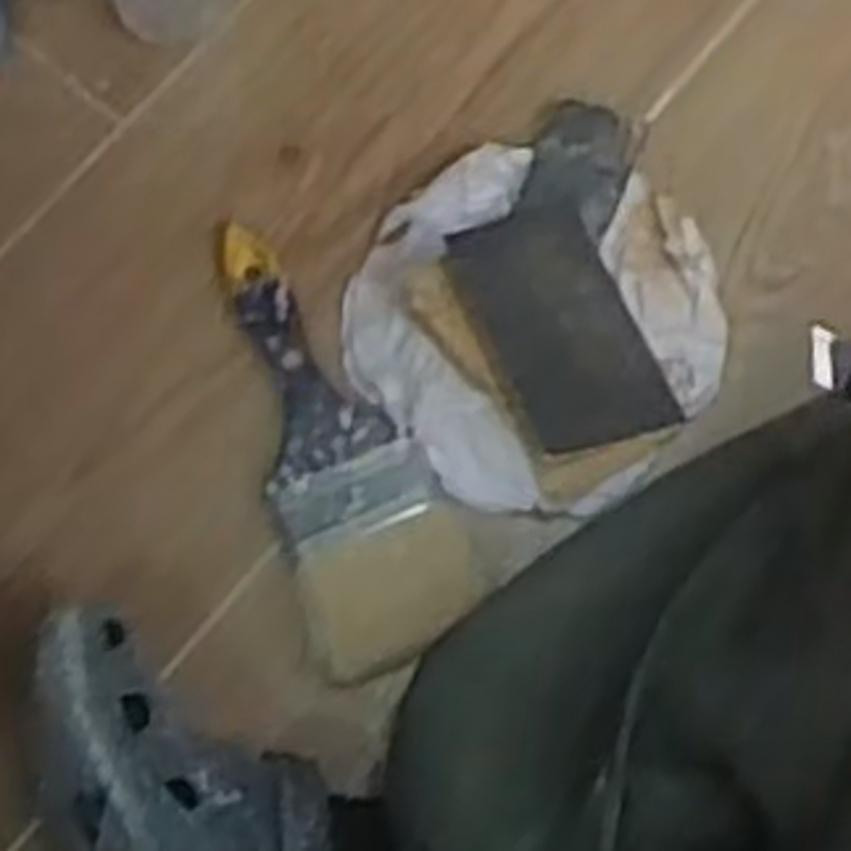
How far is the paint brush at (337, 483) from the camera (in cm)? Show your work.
Edges: (234, 222), (367, 681)
Actual size parallel to the image plane ≈ 21.9 cm
Size in the image = √((367 - 234)² + (681 - 222)²) = 478 px
Focal length ≈ 1710 px
Depth = focal length · actual size / size in the image = 1710 · 21.9 / 478 = 78.3 cm
